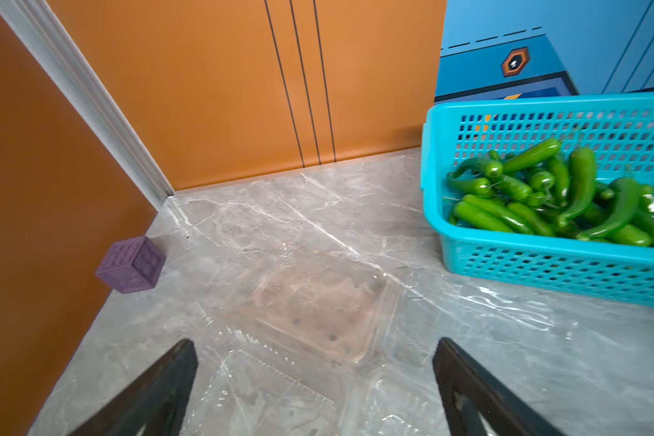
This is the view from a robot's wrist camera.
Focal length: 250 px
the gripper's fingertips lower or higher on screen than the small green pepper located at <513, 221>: lower
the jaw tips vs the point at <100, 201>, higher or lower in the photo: lower
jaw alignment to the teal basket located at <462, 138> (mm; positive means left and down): -233, -8
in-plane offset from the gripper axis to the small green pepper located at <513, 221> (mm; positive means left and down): -241, 57
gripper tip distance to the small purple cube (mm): 363
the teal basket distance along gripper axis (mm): 340
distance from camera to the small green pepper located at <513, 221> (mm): 302
